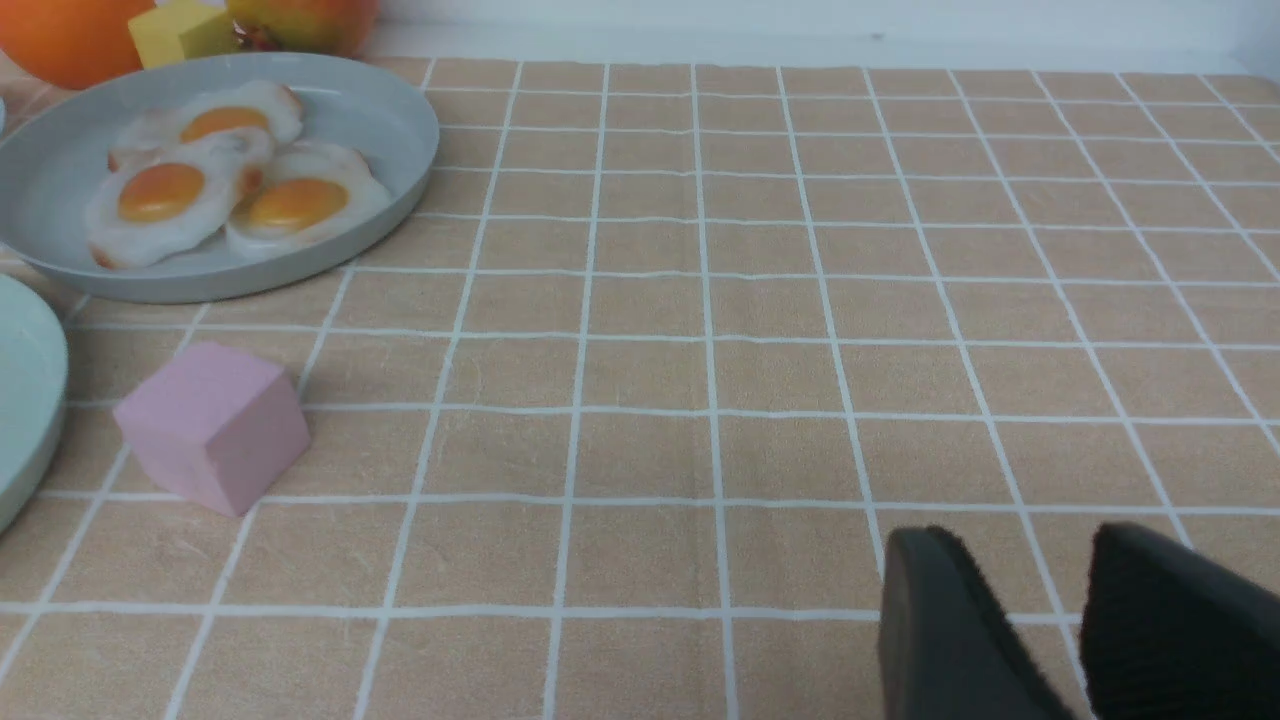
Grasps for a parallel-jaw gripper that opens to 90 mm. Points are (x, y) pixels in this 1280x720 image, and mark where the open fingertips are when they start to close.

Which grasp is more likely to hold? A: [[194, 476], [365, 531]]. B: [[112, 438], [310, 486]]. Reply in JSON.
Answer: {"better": "B", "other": "finger_hits_object"}

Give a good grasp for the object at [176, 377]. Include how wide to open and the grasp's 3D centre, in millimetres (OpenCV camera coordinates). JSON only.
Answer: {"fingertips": [[137, 530], [300, 374]], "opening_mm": 72, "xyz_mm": [-136, 22, 287]}

